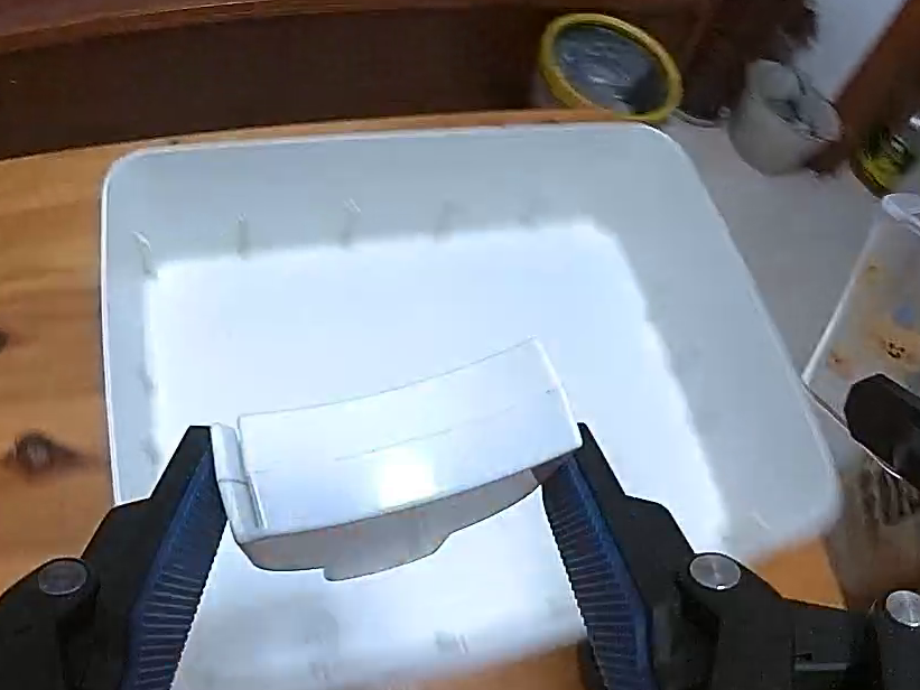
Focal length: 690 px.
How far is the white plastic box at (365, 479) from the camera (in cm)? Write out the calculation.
True size ~ 5.4 cm
Edge pixels: (226, 516), (576, 425)
Size in pixels = sqrt((576 - 226)**2 + (516 - 425)**2) = 362 px
Depth = focal length * true size / size in pixels = 690 * 5.4 / 362 = 10.3 cm
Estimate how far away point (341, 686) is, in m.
0.194
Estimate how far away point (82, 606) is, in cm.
6.8
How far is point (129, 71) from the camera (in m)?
0.946
